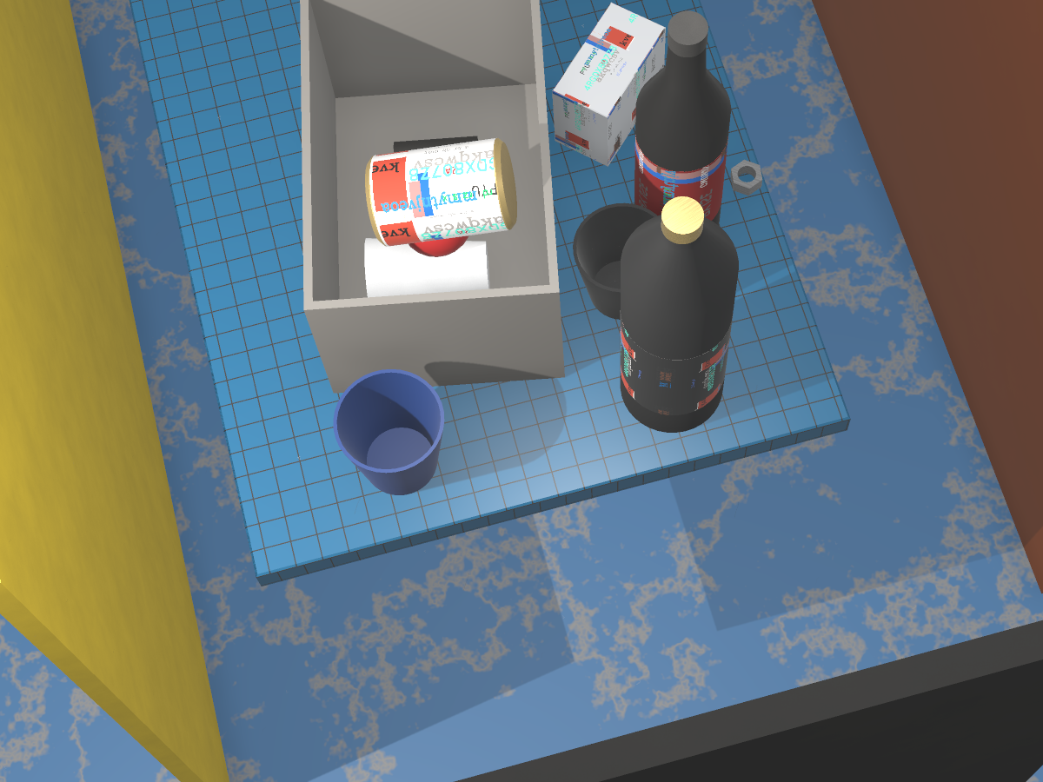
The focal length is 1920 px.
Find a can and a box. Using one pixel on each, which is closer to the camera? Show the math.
Can: pixel (441, 192), depth ≈ 150.9 cm
Box: pixel (607, 83), depth ≈ 166.3 cm
Compare the depths: 150.9 < 166.3
Closer to the camera: can
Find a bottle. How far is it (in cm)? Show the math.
Pixel: (682, 125)
Edges: (635, 111), (729, 120)
Size in the image = sqrt((729 - 635)^2 + (120 - 111)^2) = 94 px
True size ≈ 7.5 cm
Distance = focal length * true size / size in the image = 1920 * 7.5 / 94 = 153.2 cm
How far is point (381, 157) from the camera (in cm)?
153.5
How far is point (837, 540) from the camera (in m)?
2.411
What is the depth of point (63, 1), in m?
2.712
